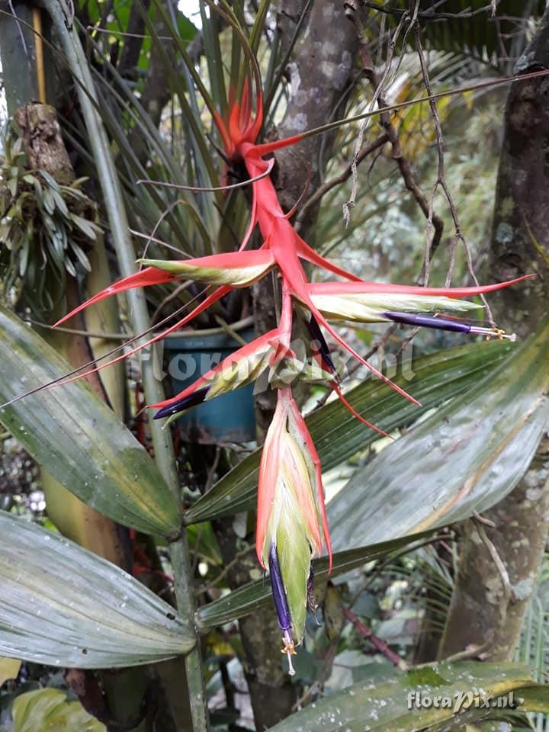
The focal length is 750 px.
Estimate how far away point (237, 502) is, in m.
0.487
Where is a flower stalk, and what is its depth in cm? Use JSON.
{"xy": [274, 355], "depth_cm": 36.7}
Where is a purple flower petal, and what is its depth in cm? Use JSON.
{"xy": [429, 322], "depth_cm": 37.4}
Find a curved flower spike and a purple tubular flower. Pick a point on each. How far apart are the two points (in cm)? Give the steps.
Curved flower spike: at (290, 508), depth ≈ 35.2 cm
Purple tubular flower: at (282, 607), depth ≈ 34.1 cm
Offset across the image ≈ 4.3 cm
Depth offset = 35.2 - 34.1 = 1.1 cm
Distance = √(offset across the image² + depth offset²) = √(4.3² + 1.1²) = 4.4 cm
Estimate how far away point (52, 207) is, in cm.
54.8
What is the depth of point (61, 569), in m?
0.453
